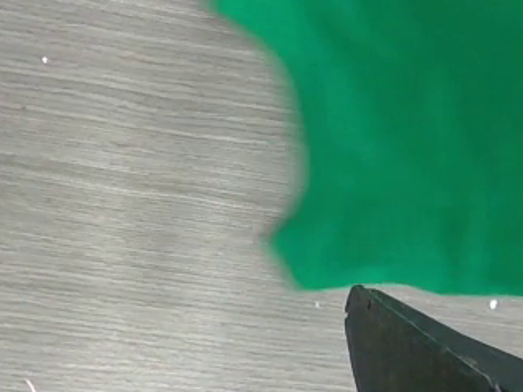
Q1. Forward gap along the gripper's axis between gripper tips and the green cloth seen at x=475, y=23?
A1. 9.8 inches.

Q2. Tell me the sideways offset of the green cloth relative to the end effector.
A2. Right by 7.3 inches.

